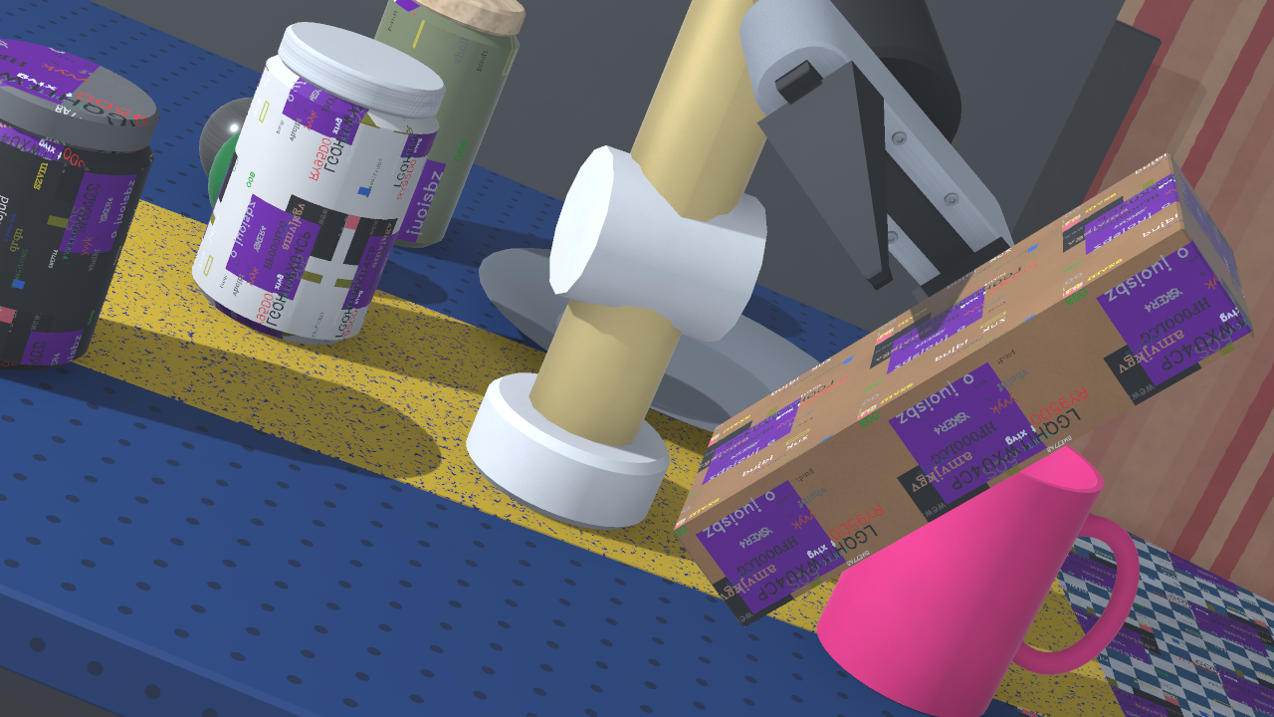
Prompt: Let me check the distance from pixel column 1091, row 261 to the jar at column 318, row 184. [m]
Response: Approx. 0.465 m.

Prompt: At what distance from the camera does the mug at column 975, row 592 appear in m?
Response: Approx. 0.890 m.

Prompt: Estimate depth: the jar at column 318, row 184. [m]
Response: Approx. 0.975 m.

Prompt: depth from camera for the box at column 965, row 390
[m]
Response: Approx. 0.604 m.

